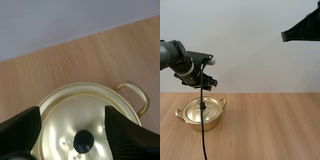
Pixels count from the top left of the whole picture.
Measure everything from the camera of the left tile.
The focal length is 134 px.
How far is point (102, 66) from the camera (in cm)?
29.0
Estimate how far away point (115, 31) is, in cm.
31.3
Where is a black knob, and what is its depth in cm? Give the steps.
Position in the image: (83, 141)
Edge pixels: (75, 149), (91, 133)
Size in the image = sqrt((91 - 75)**2 + (149 - 133)**2) = 23 px
Actual size ~ 2.8 cm
Depth = focal length * actual size / size in the image = 134 * 2.8 / 23 = 16.3 cm
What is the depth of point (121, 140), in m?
0.083
